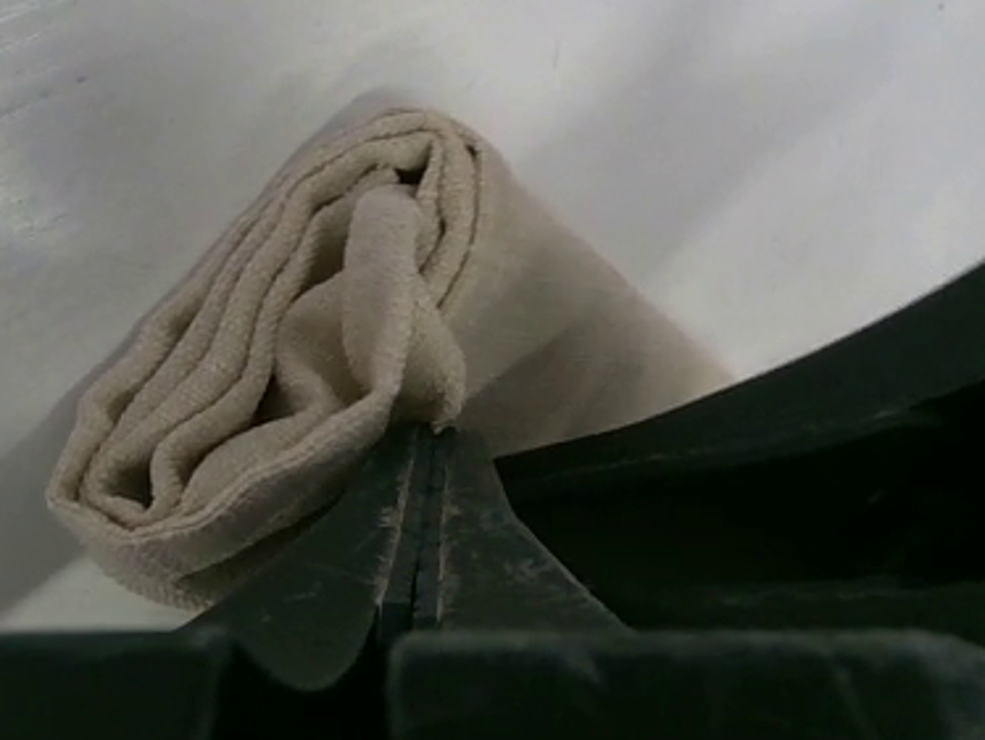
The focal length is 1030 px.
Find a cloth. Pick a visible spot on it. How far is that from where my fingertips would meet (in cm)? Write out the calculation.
Where the fingertips would meet: pixel (435, 443), depth ≈ 14.9 cm
Cloth: pixel (396, 283), depth ≈ 13.4 cm
Forward = object depth - fingertip depth = 13.4 - 14.9 = -1.5 cm
Right of the fingertips ≈ -0.4 cm
Down from the fingertips ≈ -2.2 cm
Straight-line distance = √(forward² + right² + down²) = √((-1.5)² + (-0.4)² + (-2.2)²) = 2.7 cm
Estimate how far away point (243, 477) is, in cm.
12.7
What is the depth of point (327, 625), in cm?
7.7
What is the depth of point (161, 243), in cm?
13.3
